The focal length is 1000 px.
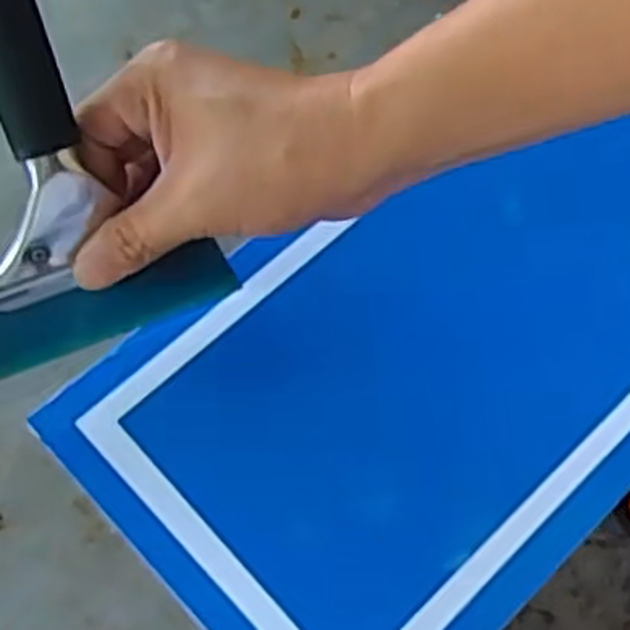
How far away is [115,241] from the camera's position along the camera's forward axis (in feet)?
1.292

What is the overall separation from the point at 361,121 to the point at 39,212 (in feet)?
0.431

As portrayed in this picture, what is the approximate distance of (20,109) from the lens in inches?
14.69

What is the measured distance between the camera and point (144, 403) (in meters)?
0.444

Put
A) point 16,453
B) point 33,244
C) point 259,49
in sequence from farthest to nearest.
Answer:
point 259,49, point 16,453, point 33,244

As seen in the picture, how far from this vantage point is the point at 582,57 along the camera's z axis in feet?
1.123

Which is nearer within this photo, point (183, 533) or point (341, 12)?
point (183, 533)

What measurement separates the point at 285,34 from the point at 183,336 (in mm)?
186

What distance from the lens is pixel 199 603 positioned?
16.23 inches

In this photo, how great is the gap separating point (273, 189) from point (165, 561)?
16.4 centimetres

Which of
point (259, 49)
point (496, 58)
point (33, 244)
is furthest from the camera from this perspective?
point (259, 49)

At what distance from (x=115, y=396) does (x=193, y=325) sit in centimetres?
4.8

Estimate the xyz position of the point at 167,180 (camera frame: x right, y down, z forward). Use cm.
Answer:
(-5.6, -5.1, 37.5)

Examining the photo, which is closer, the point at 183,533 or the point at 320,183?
the point at 320,183

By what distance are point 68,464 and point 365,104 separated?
0.199 meters

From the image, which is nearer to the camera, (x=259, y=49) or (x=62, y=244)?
(x=62, y=244)

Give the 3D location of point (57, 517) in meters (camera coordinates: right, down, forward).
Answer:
(-0.110, 0.086, 0.424)

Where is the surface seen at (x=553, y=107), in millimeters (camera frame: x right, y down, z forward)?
(84, -73, 355)

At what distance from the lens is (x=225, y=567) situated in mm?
421

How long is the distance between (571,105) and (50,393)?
25.1 centimetres

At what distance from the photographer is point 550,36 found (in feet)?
1.119

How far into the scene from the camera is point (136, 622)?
0.408 meters

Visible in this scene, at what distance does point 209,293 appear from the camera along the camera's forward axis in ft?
1.493
